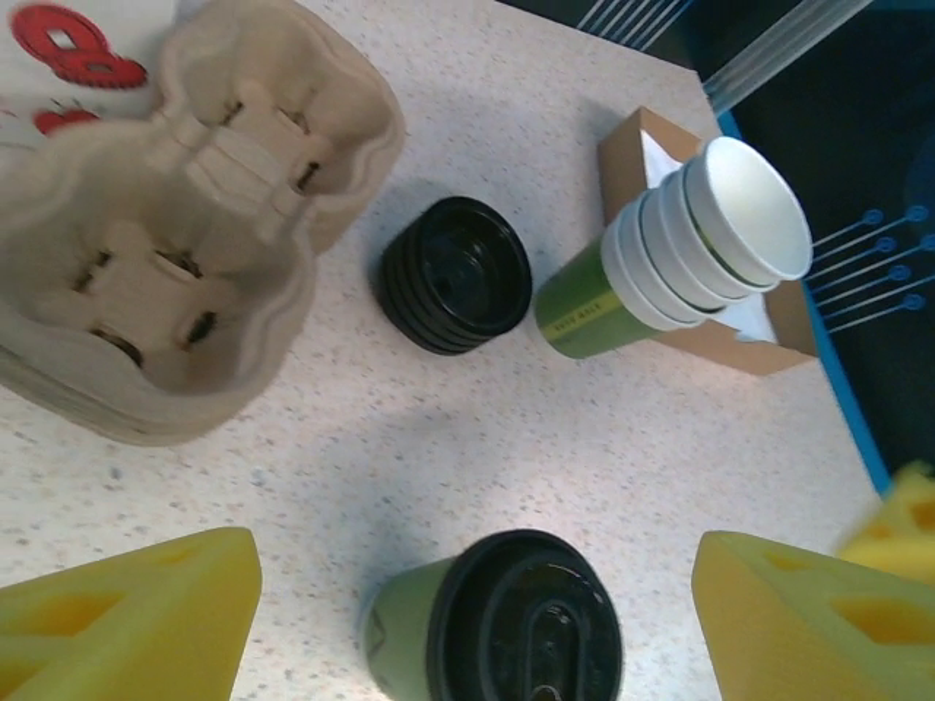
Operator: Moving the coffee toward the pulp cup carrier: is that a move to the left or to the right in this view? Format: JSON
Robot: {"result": "left"}
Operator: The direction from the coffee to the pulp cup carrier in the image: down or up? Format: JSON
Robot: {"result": "up"}
